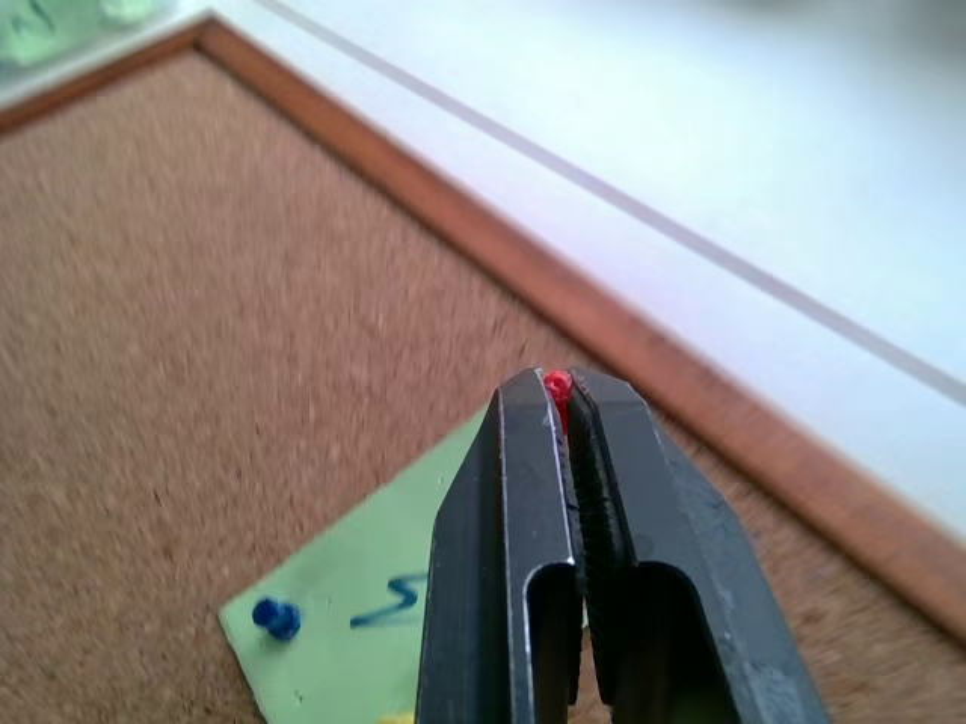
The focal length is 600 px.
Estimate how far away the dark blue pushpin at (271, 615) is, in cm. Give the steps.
Real span ≈ 1.0 cm
Endpoints: (256, 608), (298, 628)
Span in pixels = √((298 - 256)² + (628 - 608)²) = 47 px
Depth = focal length · real span / span in pixels = 600 · 1.0 / 47 = 12.8 cm
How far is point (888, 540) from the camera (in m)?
0.127
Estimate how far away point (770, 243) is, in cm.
19.7
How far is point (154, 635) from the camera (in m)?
0.129
